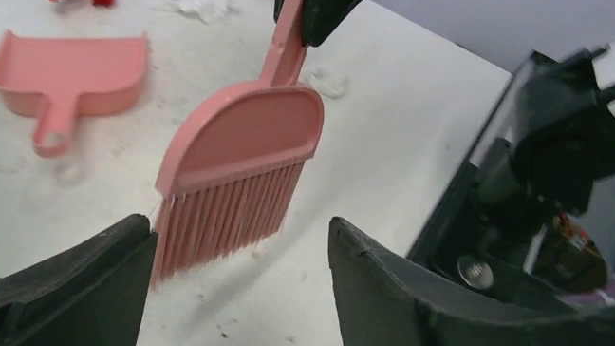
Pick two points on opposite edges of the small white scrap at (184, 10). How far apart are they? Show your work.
Physical size ≈ 10.0 cm
Edges: (155, 9), (235, 12)
Apparent size = sqrt((235 - 155)^2 + (12 - 9)^2) = 80 px
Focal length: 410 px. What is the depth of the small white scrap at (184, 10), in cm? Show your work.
Depth = focal length * physical size / apparent size = 410 * 10.0 / 80 = 51.2 cm
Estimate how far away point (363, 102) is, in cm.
45.5
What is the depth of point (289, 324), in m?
0.30
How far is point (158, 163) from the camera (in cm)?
36.7
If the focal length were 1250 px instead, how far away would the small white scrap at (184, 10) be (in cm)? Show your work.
Depth = focal length * physical size / apparent size = 1250 * 10.0 / 80 = 156.2 cm
